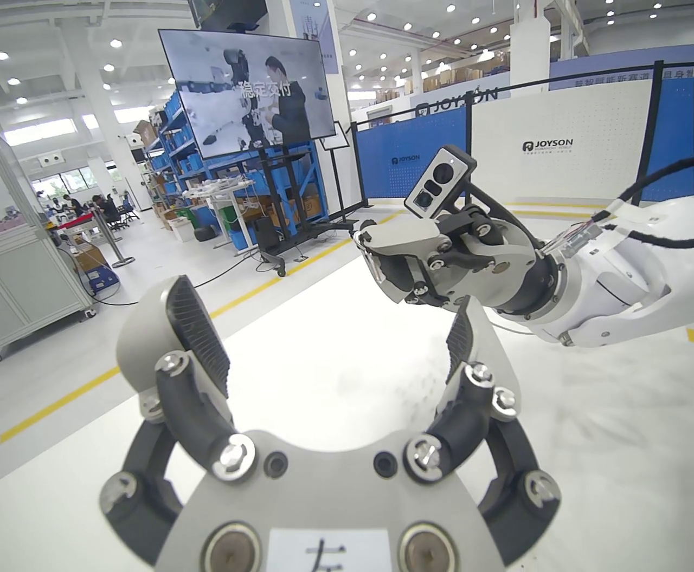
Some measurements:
which is nearer, pixel (398, 239) or pixel (128, 31) -> The nearer one is pixel (398, 239).
How far does pixel (422, 22) lie from the point of view of this shot? Answer in metres. -> Maybe 5.04m.
the depth at pixel (307, 54)? Answer in metres. -> Maybe 2.21m.
distance camera pixel (378, 200)
Answer in metres. -> About 3.88m from the camera.
Report the depth value at pixel (518, 284). Answer in metres. -> 0.22m or so.
What is the depth value of pixel (265, 53)? Answer in metres. -> I'd estimate 1.95m.
How far off is pixel (265, 53) from pixel (307, 54)? Answer in metres. -> I get 0.45m.
